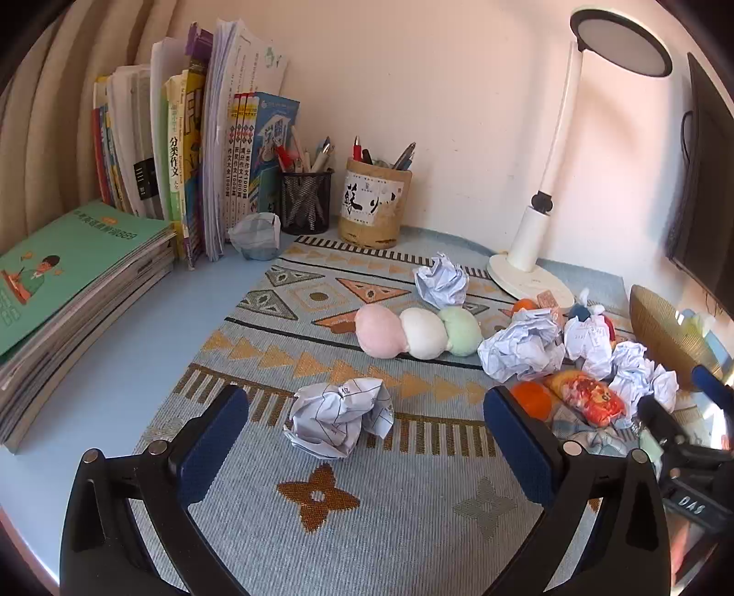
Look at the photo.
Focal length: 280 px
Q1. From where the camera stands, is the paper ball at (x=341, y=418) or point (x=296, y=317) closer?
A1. paper ball at (x=341, y=418)

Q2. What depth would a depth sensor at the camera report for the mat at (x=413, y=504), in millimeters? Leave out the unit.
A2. 128

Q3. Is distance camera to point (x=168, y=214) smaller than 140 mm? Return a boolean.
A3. false

